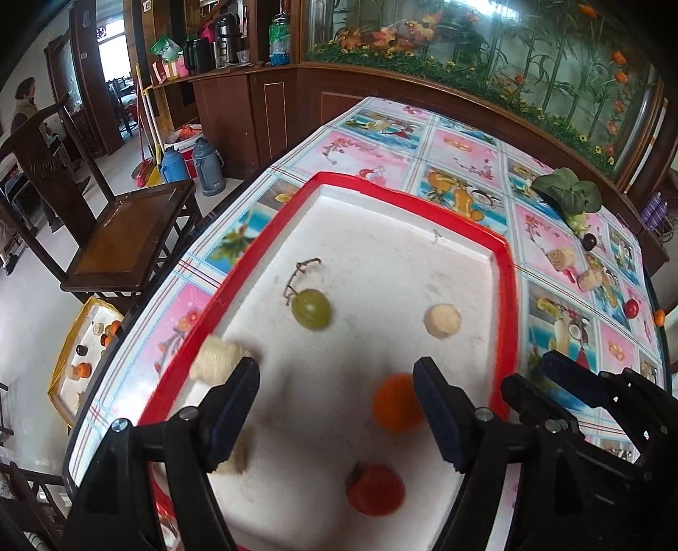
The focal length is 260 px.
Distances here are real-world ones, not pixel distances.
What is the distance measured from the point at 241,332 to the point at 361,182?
0.547ft

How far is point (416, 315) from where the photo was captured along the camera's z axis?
7.43 inches

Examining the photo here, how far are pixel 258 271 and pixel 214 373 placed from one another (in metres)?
0.090

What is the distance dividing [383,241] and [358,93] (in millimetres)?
1143

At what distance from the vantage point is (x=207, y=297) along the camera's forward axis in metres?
0.183

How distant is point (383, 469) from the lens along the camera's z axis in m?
0.113

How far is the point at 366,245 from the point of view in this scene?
222 millimetres

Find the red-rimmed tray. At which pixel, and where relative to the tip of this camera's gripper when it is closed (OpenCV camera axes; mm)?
(504, 297), offset (141, -30, 53)

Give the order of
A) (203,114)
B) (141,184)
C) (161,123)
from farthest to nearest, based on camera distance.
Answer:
(141,184), (161,123), (203,114)

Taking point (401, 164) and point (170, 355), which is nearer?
point (170, 355)

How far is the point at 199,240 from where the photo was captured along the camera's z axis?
0.202 m

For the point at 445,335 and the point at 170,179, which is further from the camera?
the point at 170,179

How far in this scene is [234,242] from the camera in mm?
210

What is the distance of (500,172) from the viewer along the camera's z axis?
0.339 meters

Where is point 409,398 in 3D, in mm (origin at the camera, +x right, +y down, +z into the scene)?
(40, 57, 128)

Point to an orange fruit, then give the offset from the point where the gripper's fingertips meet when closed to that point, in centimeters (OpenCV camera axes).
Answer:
[397,403], offset (3.4, 2.5, -0.3)

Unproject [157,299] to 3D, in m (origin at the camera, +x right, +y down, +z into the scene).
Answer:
(-0.141, 0.006, 0.172)

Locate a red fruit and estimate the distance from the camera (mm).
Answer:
[375, 490], 104 mm

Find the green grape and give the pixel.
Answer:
[312,308]

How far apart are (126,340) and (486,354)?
0.917 feet

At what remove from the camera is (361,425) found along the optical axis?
14.5cm

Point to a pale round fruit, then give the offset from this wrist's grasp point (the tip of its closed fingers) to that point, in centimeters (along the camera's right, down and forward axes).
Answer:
(442,321), offset (7.4, -1.4, 3.9)
